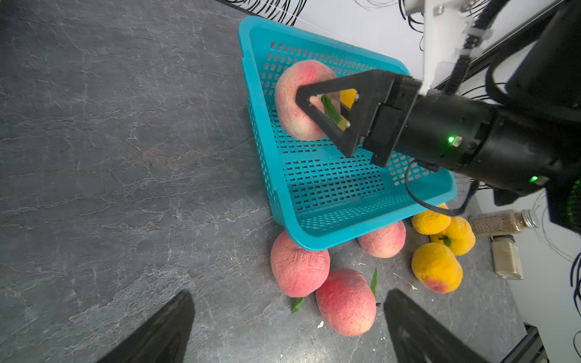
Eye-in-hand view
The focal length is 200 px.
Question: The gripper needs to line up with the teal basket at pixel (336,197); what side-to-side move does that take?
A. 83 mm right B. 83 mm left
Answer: A.

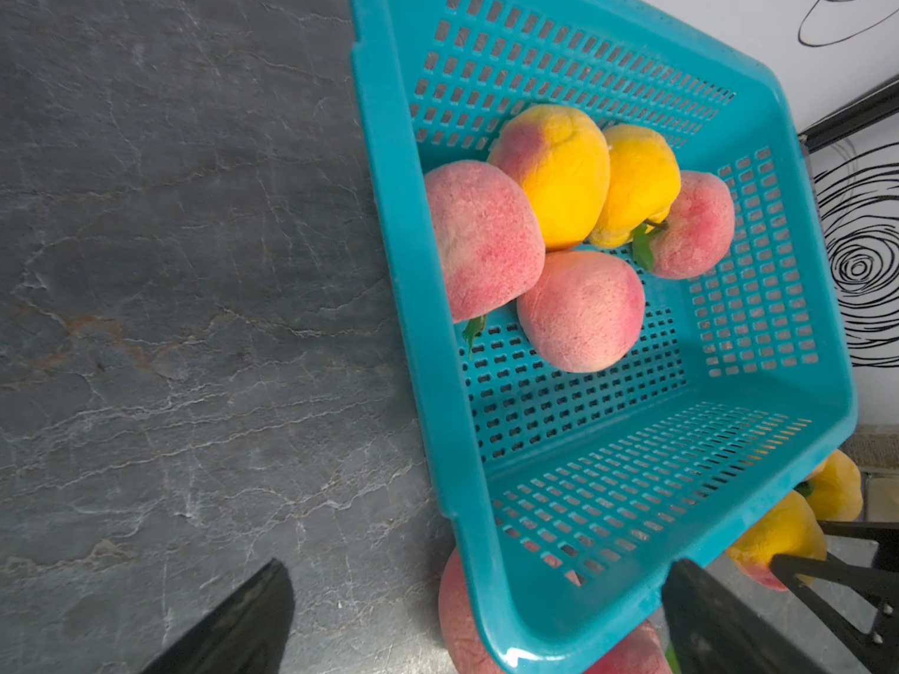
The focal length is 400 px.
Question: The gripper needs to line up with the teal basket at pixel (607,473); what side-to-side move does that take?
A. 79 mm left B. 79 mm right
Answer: B.

